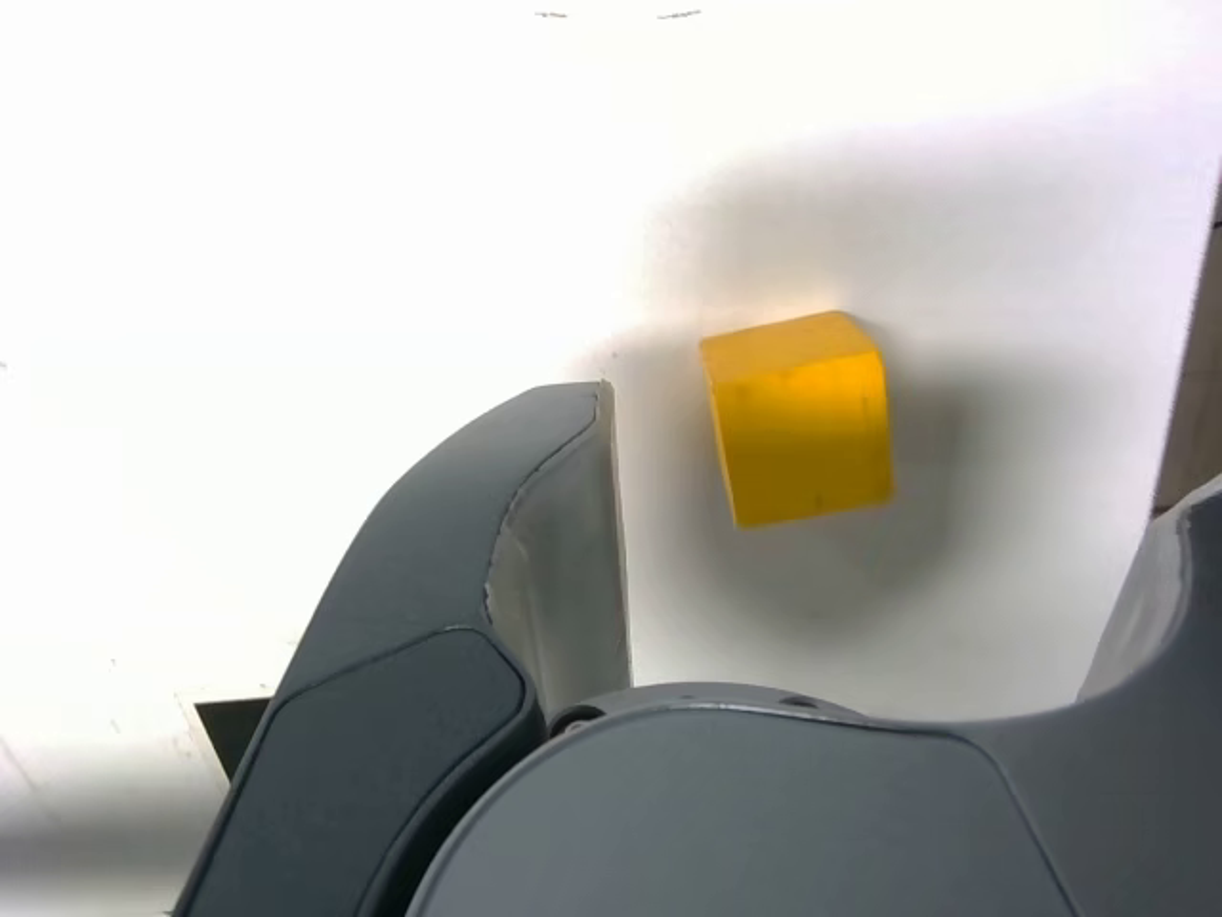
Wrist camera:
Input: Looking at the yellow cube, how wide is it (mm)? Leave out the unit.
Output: 41
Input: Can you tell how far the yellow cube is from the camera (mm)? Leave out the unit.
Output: 178
